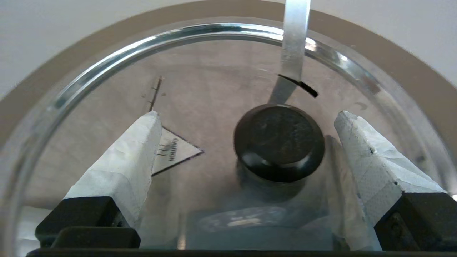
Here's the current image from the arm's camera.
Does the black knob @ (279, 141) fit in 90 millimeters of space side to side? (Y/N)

Y

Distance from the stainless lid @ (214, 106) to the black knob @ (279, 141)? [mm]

58 millimeters or so.

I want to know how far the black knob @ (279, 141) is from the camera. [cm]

About 11.0 centimeters from the camera.

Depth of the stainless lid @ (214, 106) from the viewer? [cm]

15.3 centimeters, roughly.

